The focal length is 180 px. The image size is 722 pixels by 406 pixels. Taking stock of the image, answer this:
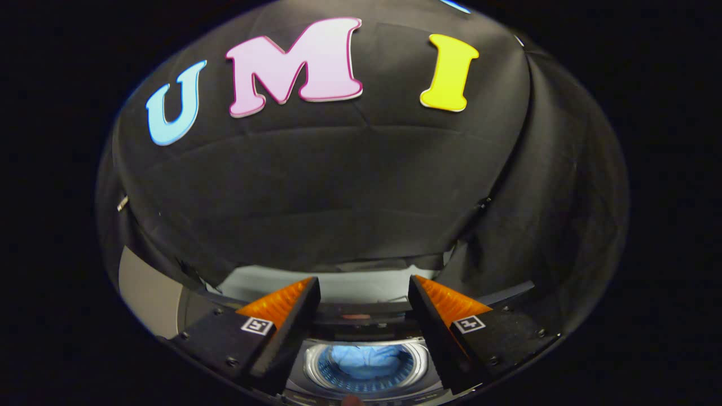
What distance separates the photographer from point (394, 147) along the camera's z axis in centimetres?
47.9

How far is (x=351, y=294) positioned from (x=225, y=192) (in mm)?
880

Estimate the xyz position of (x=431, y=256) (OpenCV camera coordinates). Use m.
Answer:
(0.383, 0.298, 0.981)

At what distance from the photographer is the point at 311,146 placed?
0.453m

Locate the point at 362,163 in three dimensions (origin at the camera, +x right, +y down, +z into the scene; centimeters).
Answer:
(-0.5, -15.3, 50.9)

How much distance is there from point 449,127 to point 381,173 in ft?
0.853

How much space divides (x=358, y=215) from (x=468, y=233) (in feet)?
1.815

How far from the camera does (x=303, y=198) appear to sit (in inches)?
22.68

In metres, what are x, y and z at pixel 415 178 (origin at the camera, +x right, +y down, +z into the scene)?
(0.162, -0.117, 0.561)

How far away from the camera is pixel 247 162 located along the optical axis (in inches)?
17.85

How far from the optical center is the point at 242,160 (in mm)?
444

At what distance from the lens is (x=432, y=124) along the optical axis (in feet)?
1.409

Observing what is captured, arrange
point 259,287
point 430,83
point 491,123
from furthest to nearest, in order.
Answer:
point 259,287 → point 491,123 → point 430,83

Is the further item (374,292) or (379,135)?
(374,292)

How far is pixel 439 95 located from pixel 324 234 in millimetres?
678

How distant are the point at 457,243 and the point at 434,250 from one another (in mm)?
130

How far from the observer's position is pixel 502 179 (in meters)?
0.559

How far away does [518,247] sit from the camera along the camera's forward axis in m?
0.519

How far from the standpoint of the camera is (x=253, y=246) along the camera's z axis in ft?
2.414

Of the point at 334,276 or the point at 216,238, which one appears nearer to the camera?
the point at 216,238

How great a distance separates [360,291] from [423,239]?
0.510 m

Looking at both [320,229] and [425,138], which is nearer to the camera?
[425,138]

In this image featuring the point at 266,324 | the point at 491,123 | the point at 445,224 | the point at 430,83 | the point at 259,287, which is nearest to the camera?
the point at 266,324
